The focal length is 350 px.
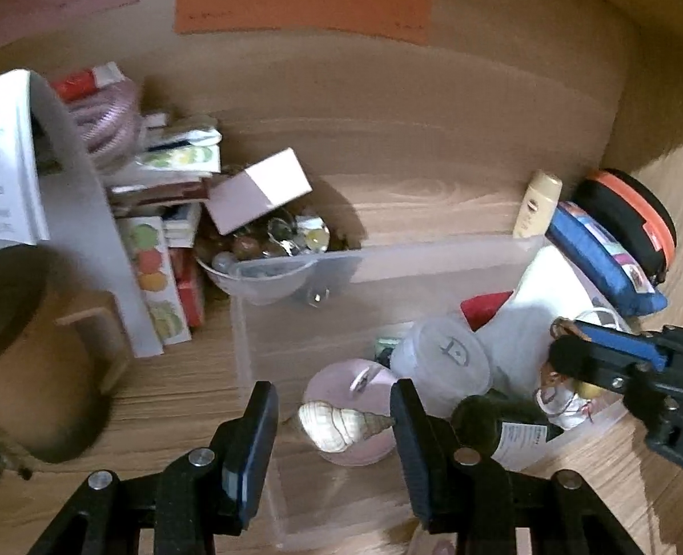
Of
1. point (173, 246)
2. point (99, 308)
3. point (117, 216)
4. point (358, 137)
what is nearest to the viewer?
point (99, 308)

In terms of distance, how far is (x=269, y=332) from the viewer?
255 millimetres

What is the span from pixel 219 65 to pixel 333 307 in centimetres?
21.1

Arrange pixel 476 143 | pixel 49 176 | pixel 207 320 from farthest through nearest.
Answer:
pixel 476 143
pixel 207 320
pixel 49 176

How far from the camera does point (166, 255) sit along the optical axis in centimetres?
19.3

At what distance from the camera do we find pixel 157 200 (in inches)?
7.03

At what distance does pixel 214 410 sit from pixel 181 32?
0.881 ft

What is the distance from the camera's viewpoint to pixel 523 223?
374mm

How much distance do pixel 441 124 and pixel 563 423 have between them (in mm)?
272

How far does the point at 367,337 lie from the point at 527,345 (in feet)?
0.39

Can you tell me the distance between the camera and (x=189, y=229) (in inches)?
7.65

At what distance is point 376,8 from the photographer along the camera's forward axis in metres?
0.22

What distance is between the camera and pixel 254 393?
10.5 cm

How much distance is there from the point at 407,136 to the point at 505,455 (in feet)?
0.89

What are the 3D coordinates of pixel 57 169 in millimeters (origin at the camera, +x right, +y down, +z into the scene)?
(-132, -54, 120)

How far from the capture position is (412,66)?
262 mm

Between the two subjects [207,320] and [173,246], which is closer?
[173,246]

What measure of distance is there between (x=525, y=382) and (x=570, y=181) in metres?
0.34

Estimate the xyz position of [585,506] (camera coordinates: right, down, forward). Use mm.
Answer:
(54, 48, 50)

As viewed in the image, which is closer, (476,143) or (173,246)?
(173,246)

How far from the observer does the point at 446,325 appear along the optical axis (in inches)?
8.52

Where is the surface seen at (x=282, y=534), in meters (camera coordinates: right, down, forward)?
(-0.019, 0.085, 0.093)

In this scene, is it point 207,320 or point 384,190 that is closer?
point 207,320
